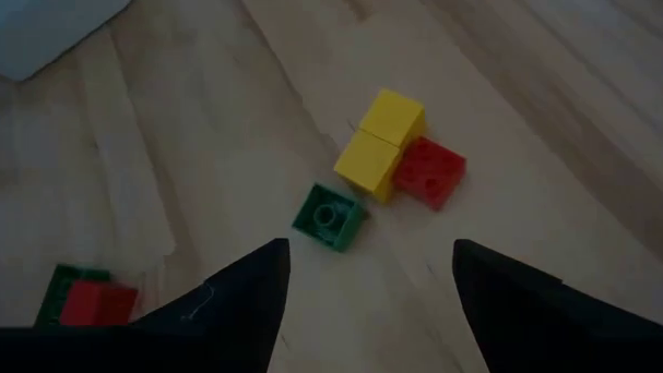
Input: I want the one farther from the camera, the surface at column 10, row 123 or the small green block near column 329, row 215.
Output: surface at column 10, row 123
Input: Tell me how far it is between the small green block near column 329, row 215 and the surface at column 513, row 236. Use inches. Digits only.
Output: 4.2
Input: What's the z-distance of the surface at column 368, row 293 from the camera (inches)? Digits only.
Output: 8.4
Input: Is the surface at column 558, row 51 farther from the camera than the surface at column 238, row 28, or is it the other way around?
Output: surface at column 238, row 28
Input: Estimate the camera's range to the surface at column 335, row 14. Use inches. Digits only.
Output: 11.4
